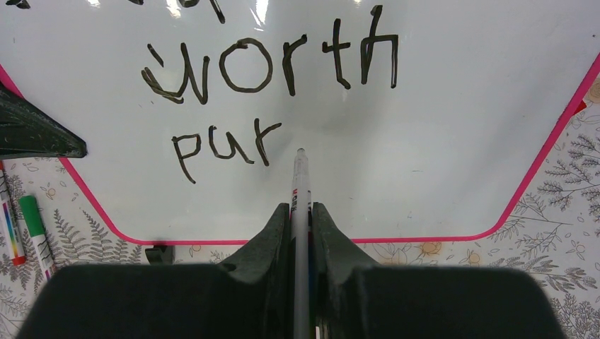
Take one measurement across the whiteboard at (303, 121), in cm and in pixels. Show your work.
Actual size ~ 33.4 cm
Edges: (58, 121), (565, 121)
Apparent size = 565 - 58 = 507 px
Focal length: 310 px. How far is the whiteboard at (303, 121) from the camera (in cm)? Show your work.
Depth = focal length * actual size / apparent size = 310 * 33.4 / 507 = 20.4 cm
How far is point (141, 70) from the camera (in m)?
0.179
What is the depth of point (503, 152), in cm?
21.5
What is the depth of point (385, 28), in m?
0.162
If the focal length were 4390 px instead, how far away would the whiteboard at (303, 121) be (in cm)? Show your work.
Depth = focal length * actual size / apparent size = 4390 * 33.4 / 507 = 289.2 cm
